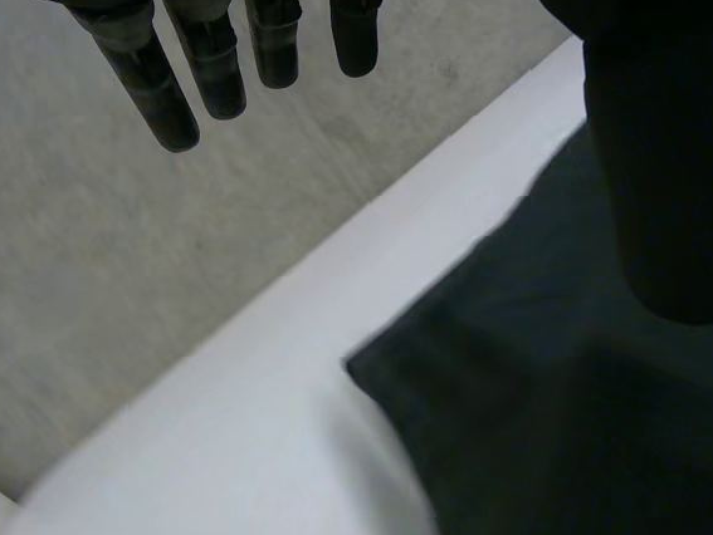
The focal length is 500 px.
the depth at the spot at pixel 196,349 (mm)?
Looks like 645 mm.

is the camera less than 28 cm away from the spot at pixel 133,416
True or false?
false

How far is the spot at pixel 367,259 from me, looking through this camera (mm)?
The camera is 539 mm from the spot at pixel 367,259.

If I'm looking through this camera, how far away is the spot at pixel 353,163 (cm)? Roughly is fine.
About 68 cm from the camera.

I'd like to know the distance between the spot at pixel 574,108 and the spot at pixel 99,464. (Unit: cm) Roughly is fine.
approx 64 cm

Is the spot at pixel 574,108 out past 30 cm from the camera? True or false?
true

